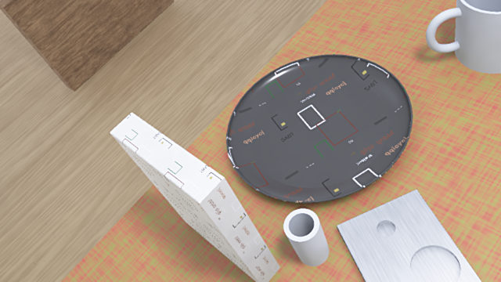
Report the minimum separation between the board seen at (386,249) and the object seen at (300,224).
1.6cm
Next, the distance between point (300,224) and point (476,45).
28.2cm
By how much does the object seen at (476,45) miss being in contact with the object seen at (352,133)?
5.0cm
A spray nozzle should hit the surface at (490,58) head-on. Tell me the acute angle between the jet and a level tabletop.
0°
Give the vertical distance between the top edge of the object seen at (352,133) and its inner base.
1.4cm
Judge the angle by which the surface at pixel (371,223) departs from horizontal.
0°
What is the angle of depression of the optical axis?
49°
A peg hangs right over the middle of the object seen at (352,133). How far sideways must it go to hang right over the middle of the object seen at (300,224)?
15.7cm
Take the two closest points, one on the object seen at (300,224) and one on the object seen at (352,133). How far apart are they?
3.1cm
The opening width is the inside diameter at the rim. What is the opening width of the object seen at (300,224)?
2.4cm
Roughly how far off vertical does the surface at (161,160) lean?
90°
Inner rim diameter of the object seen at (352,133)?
21.6cm
